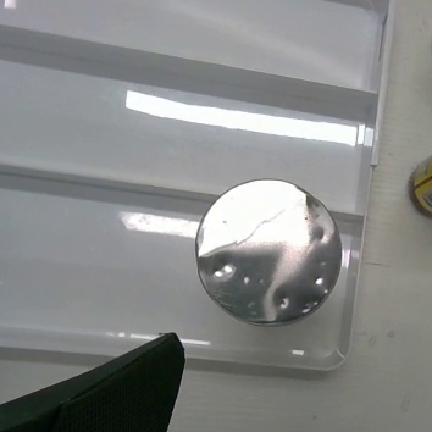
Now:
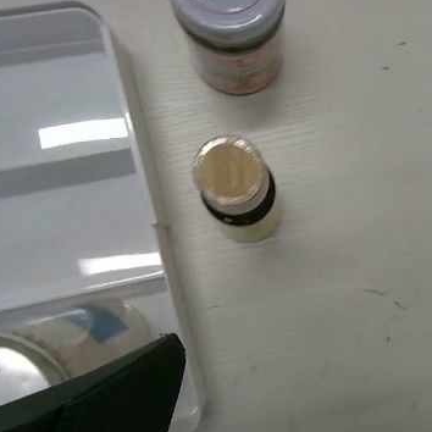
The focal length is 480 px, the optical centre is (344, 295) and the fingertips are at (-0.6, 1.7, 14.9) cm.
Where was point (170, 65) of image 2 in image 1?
[413, 40]
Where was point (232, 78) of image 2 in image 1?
out of view
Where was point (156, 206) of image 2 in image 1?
[374, 152]
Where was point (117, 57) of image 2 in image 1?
[391, 15]
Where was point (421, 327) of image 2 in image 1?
out of view
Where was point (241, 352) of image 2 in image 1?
[385, 314]
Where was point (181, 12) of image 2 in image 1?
out of view
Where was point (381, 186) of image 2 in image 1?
out of view
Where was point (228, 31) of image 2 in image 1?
out of view
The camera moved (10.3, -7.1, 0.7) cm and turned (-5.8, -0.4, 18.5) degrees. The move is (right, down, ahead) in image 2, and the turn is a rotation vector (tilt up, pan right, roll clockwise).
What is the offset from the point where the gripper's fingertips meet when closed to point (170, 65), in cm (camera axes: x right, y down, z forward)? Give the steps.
Match in image 1: (413, 40)
Lens distortion: small
Without the rotation = (413, 40) rotated by (5.8, 0.4, -18.5) degrees = (323, -36)
Shift in x = 323 - 170 = 153 px
Pixels from centre = 323 - 344 = -21 px
Depth = (focal length * move right - pixels from centre * move ahead) / shift = (480 * 10.3 - (-21) * 0.7) / 153 = (4944 - (-14.7)) / 153 = 4958.7 / 153 = 32.4 cm
Right of the camera ~ -11.9 cm
Down from the camera ~ -15.7 cm
Offset = (right, down, depth) - fingertips = (-11.9, -15.7, 32.4) - (-0.6, 1.7, 14.9) = (-11.3, -17.4, 17.5) cm
Between the fingers? no
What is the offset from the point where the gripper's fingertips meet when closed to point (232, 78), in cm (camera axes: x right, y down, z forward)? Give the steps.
Match in image 1: out of view, so can't triangulate
Depth by eye ~ 29.6 cm
Right of the camera ~ -7.0 cm
Down from the camera ~ -13.5 cm
Offset = (right, down, depth) - fingertips = (-7.0, -13.5, 29.6) - (-0.6, 1.7, 14.9) = (-6.4, -15.2, 14.7) cm
Between the fingers? no
